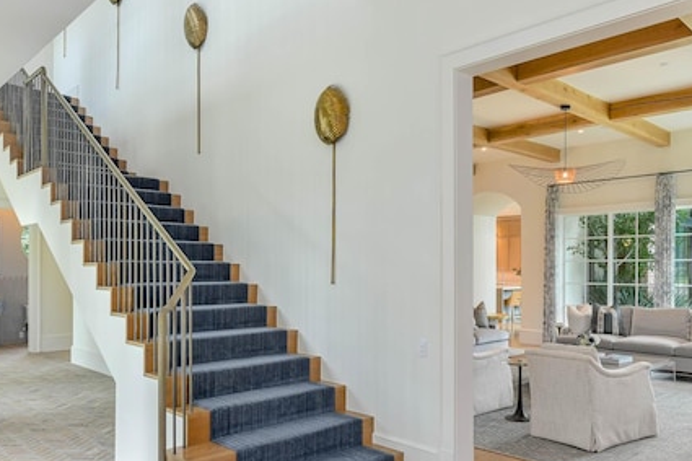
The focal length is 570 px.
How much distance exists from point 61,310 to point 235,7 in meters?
6.81

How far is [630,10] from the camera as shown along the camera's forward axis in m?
2.82

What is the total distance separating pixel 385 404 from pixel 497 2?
2.75 meters

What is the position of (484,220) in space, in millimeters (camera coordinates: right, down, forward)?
(3103, -212, 12597)

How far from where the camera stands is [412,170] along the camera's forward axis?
154 inches

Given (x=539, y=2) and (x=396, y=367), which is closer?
(x=539, y=2)

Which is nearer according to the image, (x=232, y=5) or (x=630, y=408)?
(x=630, y=408)

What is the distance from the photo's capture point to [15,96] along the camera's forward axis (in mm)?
7919

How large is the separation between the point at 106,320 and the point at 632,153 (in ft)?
27.7

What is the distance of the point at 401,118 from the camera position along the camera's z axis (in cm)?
402

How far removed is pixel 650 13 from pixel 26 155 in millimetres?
6807

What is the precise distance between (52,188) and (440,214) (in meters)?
4.29

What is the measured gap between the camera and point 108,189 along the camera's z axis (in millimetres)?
5317

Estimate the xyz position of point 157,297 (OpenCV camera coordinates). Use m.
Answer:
(-1.49, 0.54, 4.66)

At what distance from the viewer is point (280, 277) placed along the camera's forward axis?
5.14 meters

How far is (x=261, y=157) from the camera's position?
5.41 meters

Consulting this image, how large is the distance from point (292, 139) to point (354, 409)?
7.60 ft

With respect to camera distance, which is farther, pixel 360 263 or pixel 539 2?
pixel 360 263

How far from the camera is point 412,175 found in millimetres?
3896

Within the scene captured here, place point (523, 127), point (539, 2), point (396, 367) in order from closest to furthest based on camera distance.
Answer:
point (539, 2) < point (396, 367) < point (523, 127)

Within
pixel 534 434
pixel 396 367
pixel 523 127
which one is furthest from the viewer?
pixel 523 127

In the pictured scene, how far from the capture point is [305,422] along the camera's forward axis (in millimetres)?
3977

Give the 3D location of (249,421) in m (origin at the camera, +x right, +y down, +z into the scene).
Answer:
(-0.64, 1.29, 3.83)
